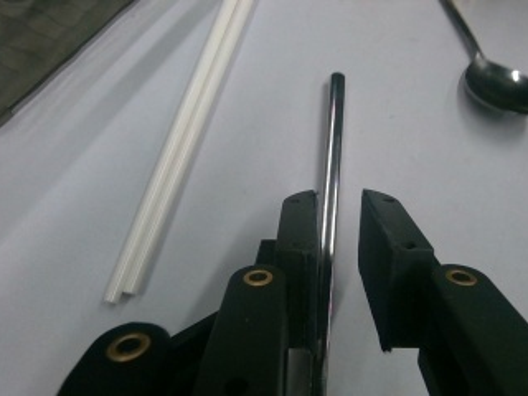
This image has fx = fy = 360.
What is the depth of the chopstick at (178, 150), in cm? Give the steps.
True size ≈ 1.1 cm
Edge pixels: (165, 145), (191, 155)
Apparent size = √((191 - 165)² + (155 - 145)²) = 28 px
Depth = focal length × true size / apparent size = 360 × 1.1 / 28 = 14.1 cm
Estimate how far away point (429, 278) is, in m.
0.072
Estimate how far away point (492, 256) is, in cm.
13.2
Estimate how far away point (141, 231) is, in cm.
11.8
